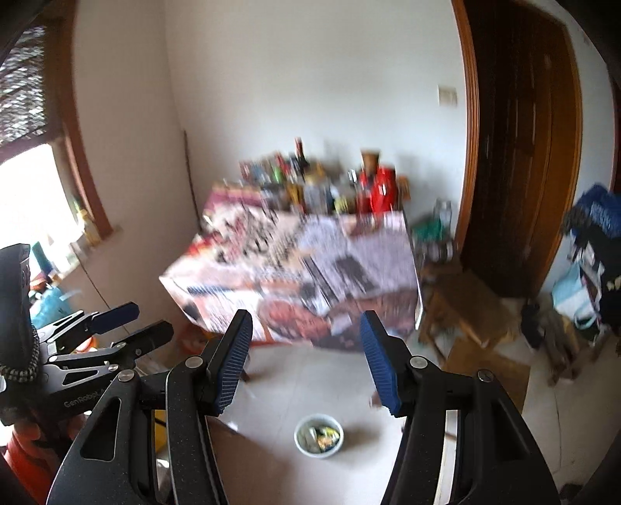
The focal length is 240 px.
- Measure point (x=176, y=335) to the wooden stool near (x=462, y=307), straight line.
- 57.5 inches
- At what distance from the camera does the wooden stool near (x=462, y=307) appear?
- 30.0 inches
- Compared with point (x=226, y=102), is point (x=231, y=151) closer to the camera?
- No
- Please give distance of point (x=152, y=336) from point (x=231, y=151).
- 48.2 inches
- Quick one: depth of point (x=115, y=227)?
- 32.5 inches
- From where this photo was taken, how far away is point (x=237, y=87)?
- 37.1 inches
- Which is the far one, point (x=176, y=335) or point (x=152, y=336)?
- Point (x=176, y=335)
